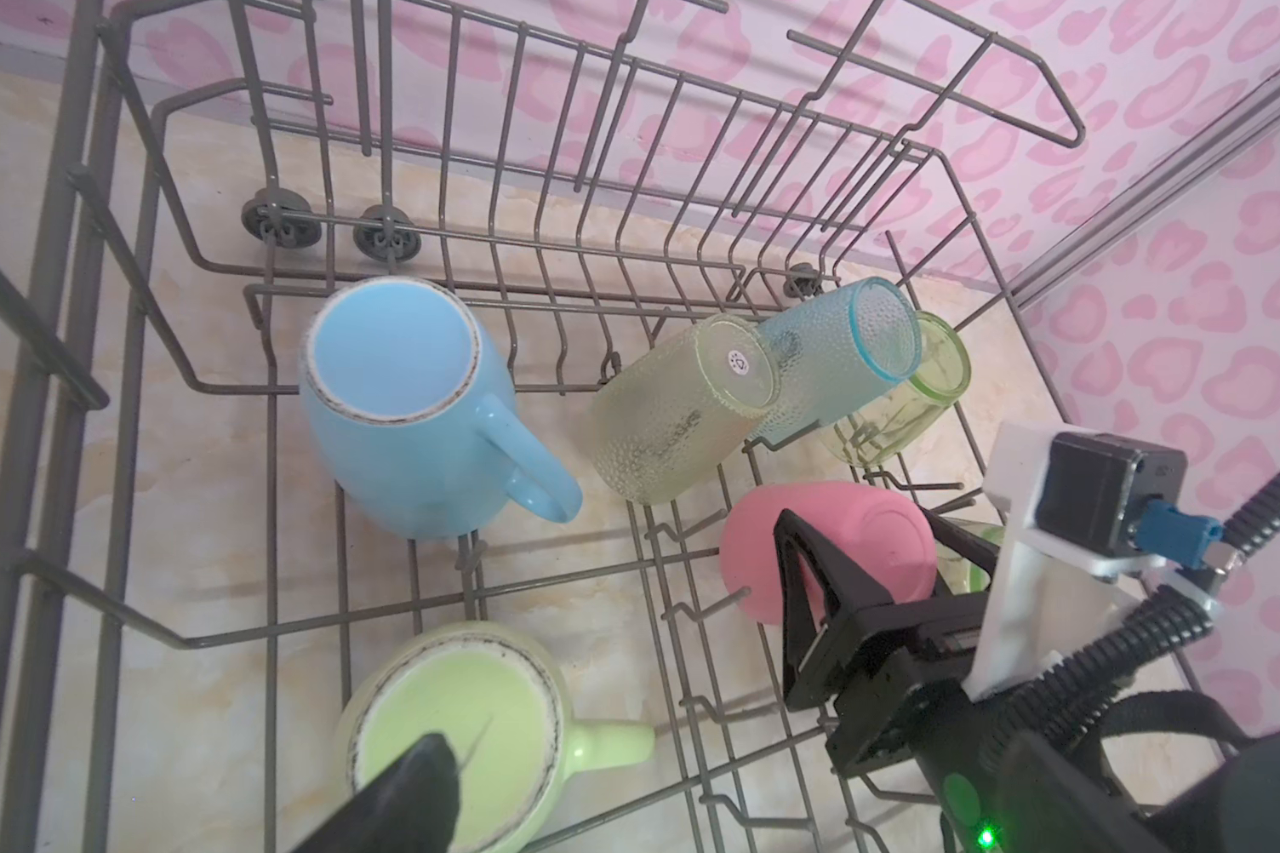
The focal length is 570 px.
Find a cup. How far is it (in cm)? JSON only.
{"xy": [469, 684], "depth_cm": 17.2}
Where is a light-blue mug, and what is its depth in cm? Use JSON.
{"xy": [430, 450], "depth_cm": 20.9}
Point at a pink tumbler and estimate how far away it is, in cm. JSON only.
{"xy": [872, 521], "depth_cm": 26.6}
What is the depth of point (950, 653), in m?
0.20
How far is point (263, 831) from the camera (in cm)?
24.0
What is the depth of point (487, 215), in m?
0.39
